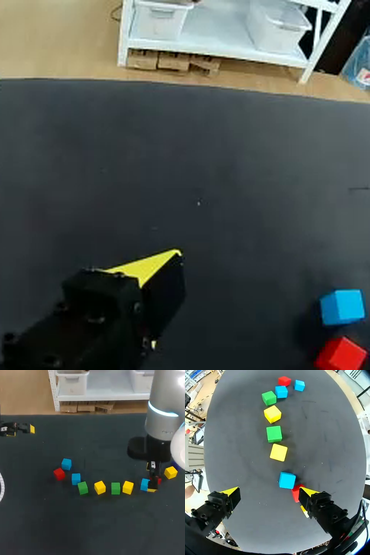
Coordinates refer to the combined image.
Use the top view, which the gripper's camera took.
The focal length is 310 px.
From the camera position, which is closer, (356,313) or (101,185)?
(356,313)

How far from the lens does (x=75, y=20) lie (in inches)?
66.57

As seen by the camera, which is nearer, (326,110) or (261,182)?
(261,182)

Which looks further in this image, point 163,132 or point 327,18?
point 327,18

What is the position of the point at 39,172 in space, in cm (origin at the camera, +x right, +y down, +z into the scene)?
(-16.0, -0.7, 30.4)

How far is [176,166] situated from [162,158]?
0.76 inches

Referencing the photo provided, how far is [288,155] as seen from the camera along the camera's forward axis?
37.3 centimetres

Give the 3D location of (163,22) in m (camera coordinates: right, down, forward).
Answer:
(-0.152, -0.776, 1.356)

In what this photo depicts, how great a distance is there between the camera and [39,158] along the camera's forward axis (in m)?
0.313

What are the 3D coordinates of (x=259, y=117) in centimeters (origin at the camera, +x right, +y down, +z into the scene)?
(10.1, -9.3, 40.4)

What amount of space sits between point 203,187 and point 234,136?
90mm

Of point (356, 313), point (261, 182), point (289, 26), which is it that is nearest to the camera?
point (356, 313)

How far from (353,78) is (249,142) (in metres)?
1.897

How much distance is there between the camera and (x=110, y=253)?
0.273m

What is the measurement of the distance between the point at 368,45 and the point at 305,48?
0.469 m

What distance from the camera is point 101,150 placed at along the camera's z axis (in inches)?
13.10

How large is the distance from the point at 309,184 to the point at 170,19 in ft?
4.234

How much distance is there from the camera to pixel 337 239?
0.311m

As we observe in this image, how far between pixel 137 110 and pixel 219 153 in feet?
0.382

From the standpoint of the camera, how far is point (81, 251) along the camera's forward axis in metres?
0.269

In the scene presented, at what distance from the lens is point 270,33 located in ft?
4.715

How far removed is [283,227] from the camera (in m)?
0.313

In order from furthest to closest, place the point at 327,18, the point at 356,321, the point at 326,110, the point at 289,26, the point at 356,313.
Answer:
the point at 327,18
the point at 289,26
the point at 326,110
the point at 356,321
the point at 356,313
